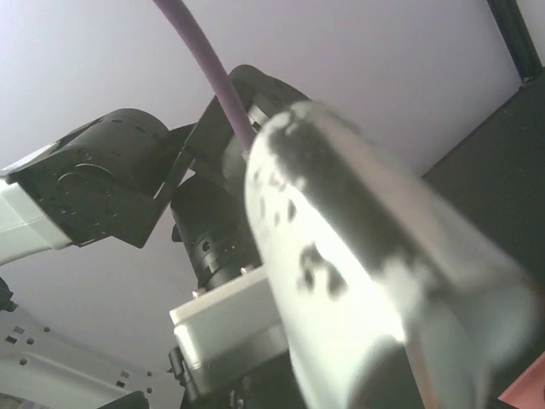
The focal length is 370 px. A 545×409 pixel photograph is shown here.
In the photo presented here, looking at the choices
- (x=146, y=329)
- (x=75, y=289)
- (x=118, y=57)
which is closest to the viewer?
(x=118, y=57)

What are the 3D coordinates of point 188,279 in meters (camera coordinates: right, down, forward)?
(-0.155, 0.140, 0.703)

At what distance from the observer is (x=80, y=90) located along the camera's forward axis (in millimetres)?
569

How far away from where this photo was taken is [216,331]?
4.78 inches

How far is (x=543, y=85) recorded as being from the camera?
0.600m

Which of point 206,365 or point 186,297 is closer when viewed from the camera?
point 206,365

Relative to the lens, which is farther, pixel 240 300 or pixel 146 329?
pixel 146 329

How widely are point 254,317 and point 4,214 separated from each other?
0.187 meters

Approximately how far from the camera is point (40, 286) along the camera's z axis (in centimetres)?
65.6

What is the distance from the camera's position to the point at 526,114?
575 mm

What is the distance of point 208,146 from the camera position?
0.209m

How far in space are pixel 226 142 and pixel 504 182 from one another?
46.9 centimetres

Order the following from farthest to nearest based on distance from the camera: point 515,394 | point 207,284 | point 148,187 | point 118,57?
1. point 118,57
2. point 515,394
3. point 148,187
4. point 207,284

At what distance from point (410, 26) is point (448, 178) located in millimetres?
274

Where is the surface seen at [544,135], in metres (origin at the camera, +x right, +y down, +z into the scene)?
(0.404, -0.102, 0.515)

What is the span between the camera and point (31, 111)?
1.858 feet

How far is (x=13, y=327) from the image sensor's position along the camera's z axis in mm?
349

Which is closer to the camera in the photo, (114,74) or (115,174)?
(115,174)

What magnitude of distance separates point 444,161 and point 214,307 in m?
0.619

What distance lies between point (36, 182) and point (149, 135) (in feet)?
0.218

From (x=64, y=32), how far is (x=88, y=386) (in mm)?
470

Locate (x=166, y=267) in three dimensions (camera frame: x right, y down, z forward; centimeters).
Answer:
(-19.2, 11.6, 68.8)

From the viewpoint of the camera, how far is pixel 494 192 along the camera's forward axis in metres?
0.505
